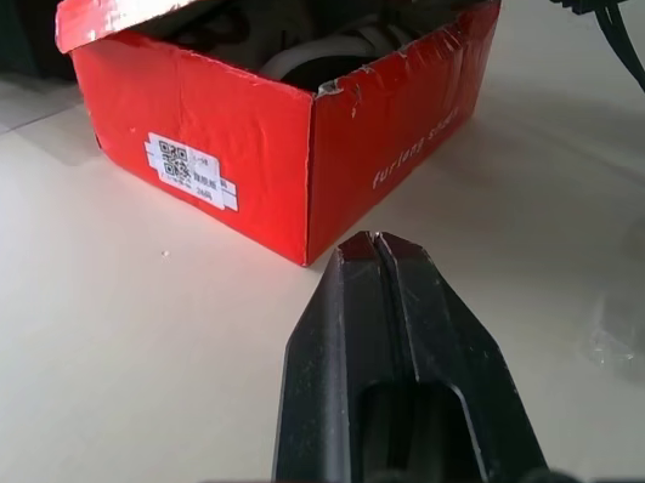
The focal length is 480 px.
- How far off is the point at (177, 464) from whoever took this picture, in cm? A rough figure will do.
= 15
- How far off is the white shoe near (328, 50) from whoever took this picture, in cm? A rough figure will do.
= 23
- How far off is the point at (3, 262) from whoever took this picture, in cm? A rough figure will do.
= 21
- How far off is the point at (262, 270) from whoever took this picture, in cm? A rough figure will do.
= 21
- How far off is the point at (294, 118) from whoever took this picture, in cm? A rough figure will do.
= 16
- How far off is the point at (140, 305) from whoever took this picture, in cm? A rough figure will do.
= 19
